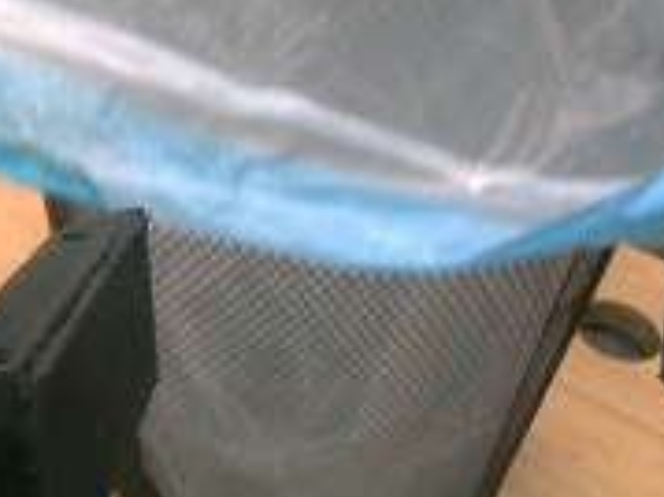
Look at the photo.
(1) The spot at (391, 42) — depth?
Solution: 5.5 inches.
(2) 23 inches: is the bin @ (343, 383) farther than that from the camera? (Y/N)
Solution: N.
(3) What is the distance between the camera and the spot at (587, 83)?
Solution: 5.8 inches.
